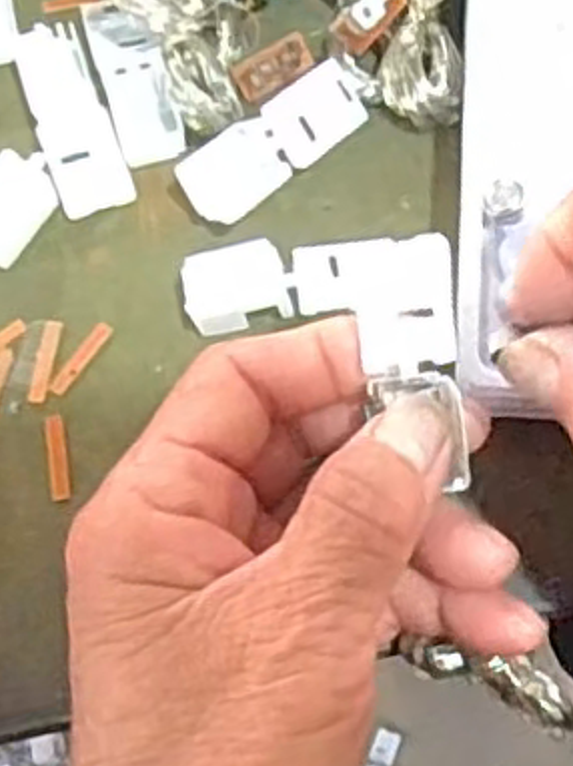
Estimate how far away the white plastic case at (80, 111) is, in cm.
31.1
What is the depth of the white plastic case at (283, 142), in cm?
30.5
